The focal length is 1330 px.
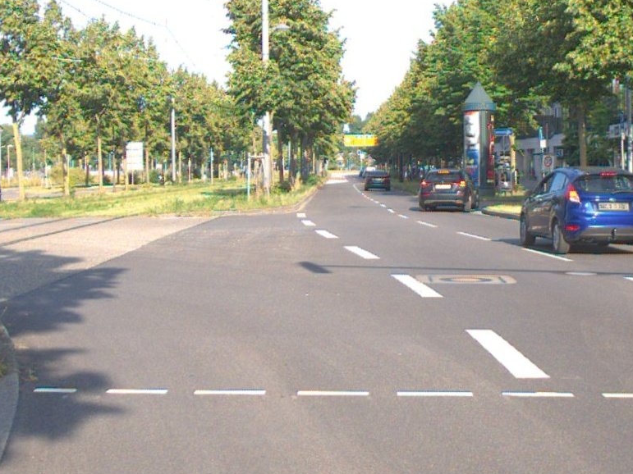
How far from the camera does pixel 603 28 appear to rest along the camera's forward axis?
37.3 m

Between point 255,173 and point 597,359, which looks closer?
point 597,359

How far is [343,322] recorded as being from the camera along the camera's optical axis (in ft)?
42.0

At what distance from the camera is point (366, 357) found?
1063cm

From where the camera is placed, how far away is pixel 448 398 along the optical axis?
8.83 metres

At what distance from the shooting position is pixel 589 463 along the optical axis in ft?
22.7

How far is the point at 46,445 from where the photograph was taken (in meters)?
7.31

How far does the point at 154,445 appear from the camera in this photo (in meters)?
7.41

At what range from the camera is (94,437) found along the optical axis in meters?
7.57

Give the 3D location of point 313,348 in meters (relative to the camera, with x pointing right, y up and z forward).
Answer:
(-0.03, -0.88, 11.10)

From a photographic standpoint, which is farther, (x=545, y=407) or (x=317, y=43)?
(x=317, y=43)

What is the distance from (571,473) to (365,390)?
8.31 feet

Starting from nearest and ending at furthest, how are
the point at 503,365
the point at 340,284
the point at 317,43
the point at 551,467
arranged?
the point at 551,467 < the point at 503,365 < the point at 340,284 < the point at 317,43

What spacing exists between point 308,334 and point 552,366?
2.49m

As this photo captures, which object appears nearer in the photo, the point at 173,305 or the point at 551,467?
the point at 551,467

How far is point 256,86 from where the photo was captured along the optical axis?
158 feet

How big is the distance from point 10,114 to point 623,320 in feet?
159

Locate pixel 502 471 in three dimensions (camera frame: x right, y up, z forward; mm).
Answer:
(938, -1120, 6710)

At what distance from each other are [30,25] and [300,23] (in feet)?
39.2

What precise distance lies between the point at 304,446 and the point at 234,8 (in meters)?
51.7

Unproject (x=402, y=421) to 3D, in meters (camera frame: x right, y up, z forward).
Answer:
(0.52, -1.06, 8.07)

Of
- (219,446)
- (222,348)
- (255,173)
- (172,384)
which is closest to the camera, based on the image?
(219,446)

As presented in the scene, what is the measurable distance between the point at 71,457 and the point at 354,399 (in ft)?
7.23
